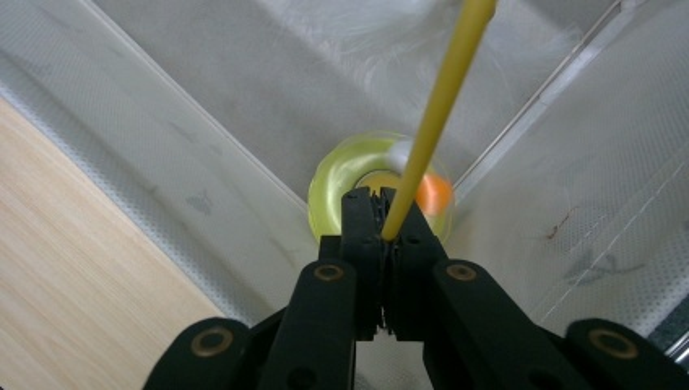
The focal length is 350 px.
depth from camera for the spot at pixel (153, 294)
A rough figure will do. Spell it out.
Thirty centimetres.
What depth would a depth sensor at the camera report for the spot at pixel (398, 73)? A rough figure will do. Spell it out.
Twenty-seven centimetres.
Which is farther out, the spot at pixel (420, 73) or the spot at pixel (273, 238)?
The spot at pixel (420, 73).
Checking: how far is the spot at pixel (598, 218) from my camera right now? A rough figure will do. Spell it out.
Twelve centimetres.
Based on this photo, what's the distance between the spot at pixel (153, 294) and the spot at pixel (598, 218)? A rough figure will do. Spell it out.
Thirty-two centimetres.
